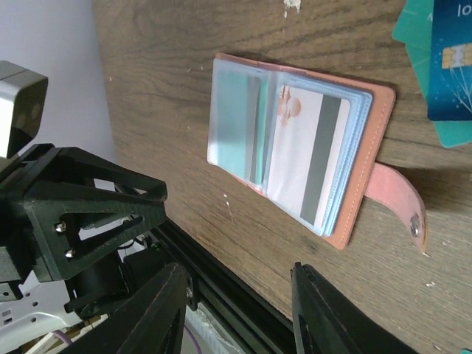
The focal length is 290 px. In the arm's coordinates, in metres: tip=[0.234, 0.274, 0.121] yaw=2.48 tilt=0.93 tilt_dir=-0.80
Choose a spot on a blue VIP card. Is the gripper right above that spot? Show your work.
Blue VIP card: pixel (450, 95)
Where the gripper would land: (393, 204)
Error right in the picture ≈ 0.014 m
Error up in the picture ≈ 0.057 m
Picture right, in the arm's axes = (cos(yaw), sin(yaw)) = (cos(2.48), sin(2.48)) = (-0.789, 0.614)
Picture up, in the arm's axes = (-sin(yaw), cos(yaw)) = (-0.614, -0.789)
Move = error right × picture right + error up × picture up = 0.014 × (-0.789, 0.614) + 0.057 × (-0.614, -0.789) = (-0.046, -0.036) m
New position = tip + move = (0.234, 0.274) + (-0.046, -0.036) = (0.188, 0.238) m
Distance to move = √((-0.046)² + (-0.036)²) = 0.058 m
Lined up (within 0.02 m)? 0.058 ≥ 0.02, so no
